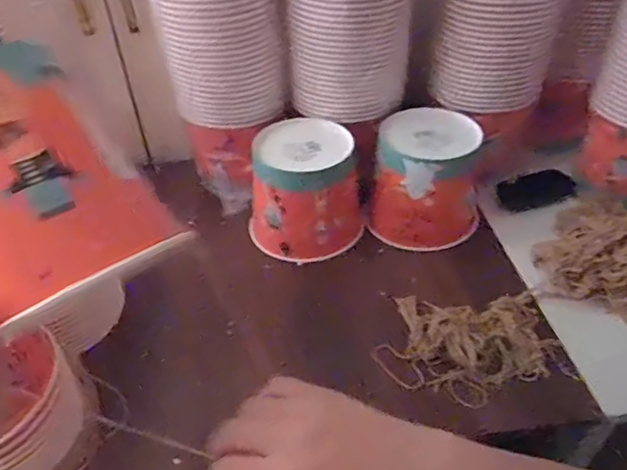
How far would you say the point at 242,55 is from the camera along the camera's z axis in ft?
2.518

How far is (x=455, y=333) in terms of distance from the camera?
633mm

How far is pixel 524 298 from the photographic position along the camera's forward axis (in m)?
0.717

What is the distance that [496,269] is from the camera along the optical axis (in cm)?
78.8

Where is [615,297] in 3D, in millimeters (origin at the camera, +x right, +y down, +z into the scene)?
(381, 80, 708)

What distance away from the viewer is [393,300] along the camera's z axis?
2.363 ft

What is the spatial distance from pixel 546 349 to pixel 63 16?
843 mm

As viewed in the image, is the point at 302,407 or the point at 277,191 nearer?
the point at 302,407

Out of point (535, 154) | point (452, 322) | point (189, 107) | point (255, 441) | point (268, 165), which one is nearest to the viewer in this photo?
point (255, 441)

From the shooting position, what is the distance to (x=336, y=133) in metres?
0.778

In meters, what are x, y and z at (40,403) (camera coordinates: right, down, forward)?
(-0.262, 0.162, 0.508)

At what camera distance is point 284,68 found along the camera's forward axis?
0.794m

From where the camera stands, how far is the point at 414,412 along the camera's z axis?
62.9 cm

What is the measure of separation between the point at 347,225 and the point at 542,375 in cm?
32.7

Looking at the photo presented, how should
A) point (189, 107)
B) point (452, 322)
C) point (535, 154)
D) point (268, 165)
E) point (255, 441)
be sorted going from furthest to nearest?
1. point (535, 154)
2. point (189, 107)
3. point (268, 165)
4. point (452, 322)
5. point (255, 441)

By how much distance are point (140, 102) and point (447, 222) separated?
0.554 metres

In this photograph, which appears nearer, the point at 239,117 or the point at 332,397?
the point at 332,397

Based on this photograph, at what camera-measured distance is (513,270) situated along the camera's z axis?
78.2 centimetres

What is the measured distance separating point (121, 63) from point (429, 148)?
524 millimetres

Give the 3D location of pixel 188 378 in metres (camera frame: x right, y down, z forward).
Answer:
(-0.151, 0.174, 0.649)

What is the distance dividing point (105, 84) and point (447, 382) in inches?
28.76

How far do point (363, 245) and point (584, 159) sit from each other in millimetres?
395

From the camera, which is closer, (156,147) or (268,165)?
(268,165)
